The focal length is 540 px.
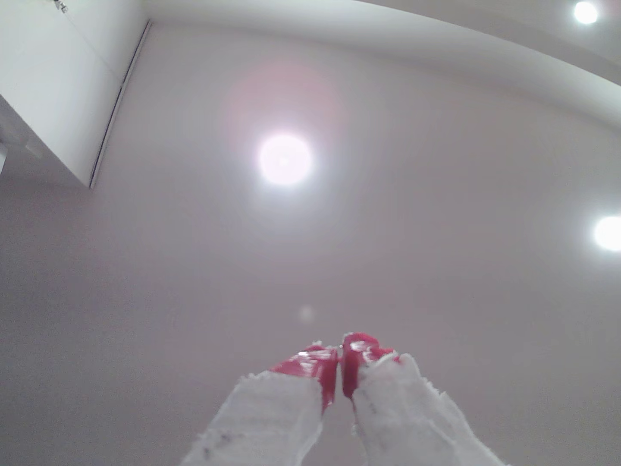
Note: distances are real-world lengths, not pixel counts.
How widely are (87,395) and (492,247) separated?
3.490ft

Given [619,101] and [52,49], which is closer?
[52,49]

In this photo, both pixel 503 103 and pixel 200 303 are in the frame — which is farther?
pixel 503 103

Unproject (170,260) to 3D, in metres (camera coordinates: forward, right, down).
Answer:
(1.221, -0.328, 0.065)

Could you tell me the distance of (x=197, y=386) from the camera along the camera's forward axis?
1.14 m

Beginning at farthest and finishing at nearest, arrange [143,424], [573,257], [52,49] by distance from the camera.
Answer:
[573,257] > [143,424] > [52,49]

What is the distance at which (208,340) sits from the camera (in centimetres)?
117.1

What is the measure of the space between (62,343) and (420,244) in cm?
90.5

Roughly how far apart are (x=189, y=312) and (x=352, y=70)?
78.2 centimetres

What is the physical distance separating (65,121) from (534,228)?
3.960ft

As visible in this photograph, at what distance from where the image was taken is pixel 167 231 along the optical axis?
48.88 inches

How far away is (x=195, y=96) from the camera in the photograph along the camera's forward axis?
1.36 meters

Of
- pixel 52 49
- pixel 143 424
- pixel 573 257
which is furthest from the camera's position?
pixel 573 257

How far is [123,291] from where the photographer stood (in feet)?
3.90

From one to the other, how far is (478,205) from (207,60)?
83.6cm

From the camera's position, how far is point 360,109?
138.0 centimetres

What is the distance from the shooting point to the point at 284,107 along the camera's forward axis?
4.477ft

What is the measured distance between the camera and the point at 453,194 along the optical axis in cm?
132.7

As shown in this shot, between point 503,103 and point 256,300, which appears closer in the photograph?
point 256,300

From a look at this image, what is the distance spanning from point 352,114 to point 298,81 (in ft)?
0.58

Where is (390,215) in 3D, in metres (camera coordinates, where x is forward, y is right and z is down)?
(1.295, 0.194, -0.043)

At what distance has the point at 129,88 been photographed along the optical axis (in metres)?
1.36

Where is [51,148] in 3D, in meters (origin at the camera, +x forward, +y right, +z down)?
(1.021, -0.561, -0.188)
